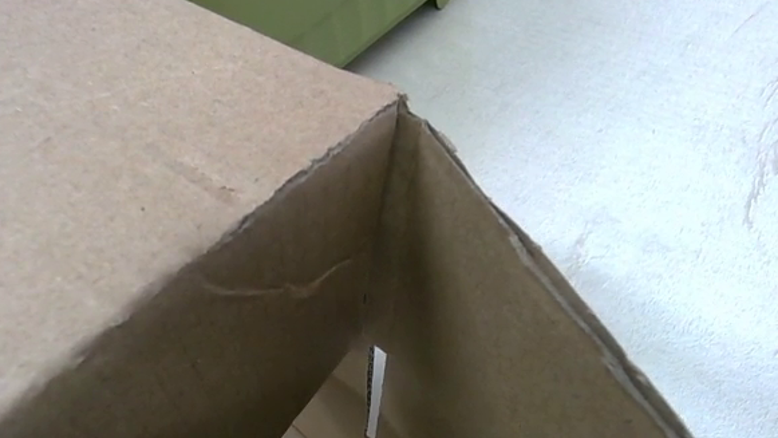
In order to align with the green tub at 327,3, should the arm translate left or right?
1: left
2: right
1
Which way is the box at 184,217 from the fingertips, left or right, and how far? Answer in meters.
0.019 m to the left
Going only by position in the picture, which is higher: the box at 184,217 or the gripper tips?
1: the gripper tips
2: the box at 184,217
2
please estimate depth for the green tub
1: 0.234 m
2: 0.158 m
1
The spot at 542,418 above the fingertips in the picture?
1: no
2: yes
1
